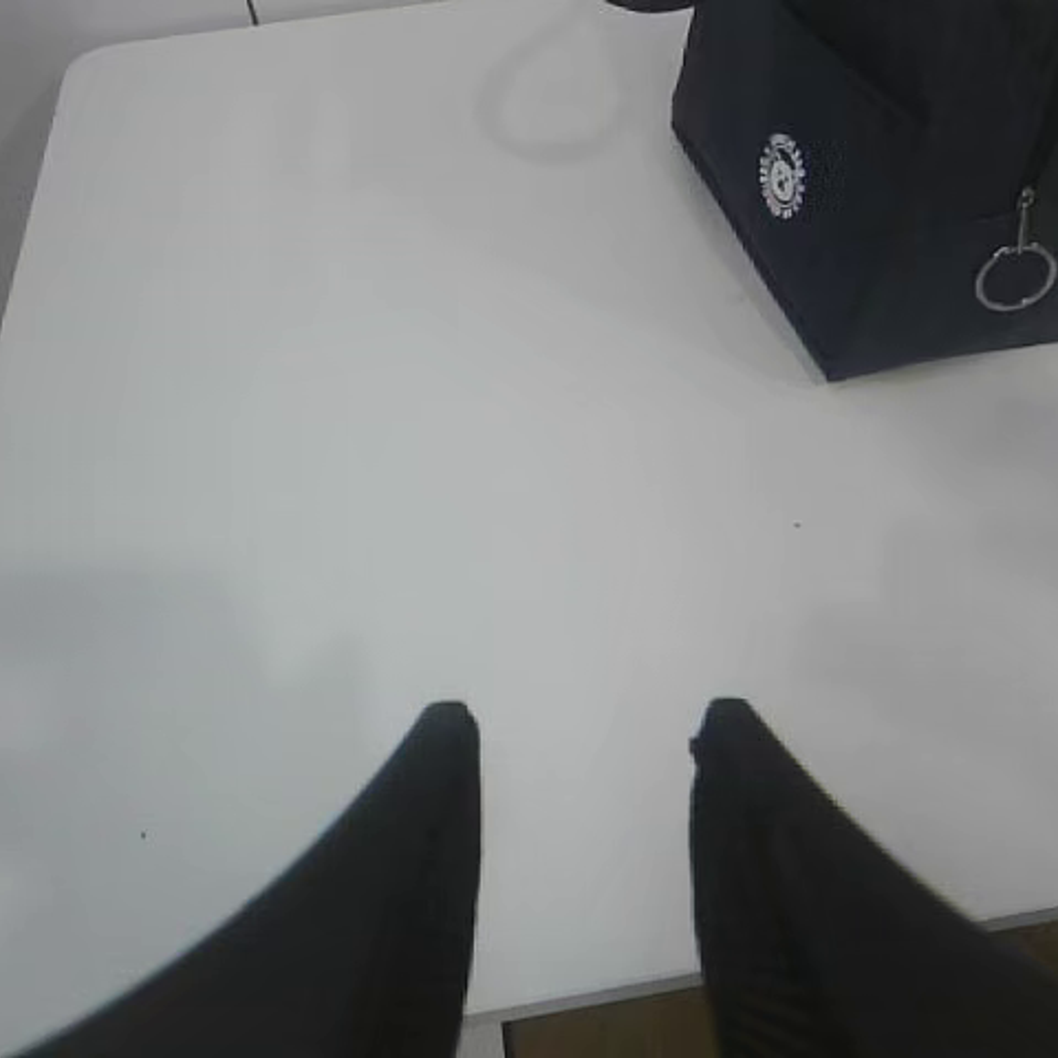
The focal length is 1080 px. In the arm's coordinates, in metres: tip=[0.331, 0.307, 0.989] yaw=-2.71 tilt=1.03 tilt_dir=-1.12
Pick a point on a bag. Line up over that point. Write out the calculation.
Bag: at (909, 159)
Where the gripper would land: below the picture
Offset right in the picture ≈ 0.105 m
Offset up in the picture ≈ 0.256 m
Picture right, in the arm's axes = (cos(yaw), sin(yaw)) = (cos(-2.71), sin(-2.71)) = (-0.908, -0.418)
Picture up, in the arm's axes = (-sin(yaw), cos(yaw)) = (0.418, -0.908)
Move = offset right × picture right + offset up × picture up = 0.105 × (-0.908, -0.418) + 0.256 × (0.418, -0.908) = (0.012, -0.276) m
Target = tip + move = (0.331, 0.307) + (0.012, -0.276) = (0.343, 0.031) m
Distance to move = √(0.012² + (-0.276)²) = 0.276 m
Lined up to begin with (within 0.02 m)? 0.276 ≥ 0.02, so no
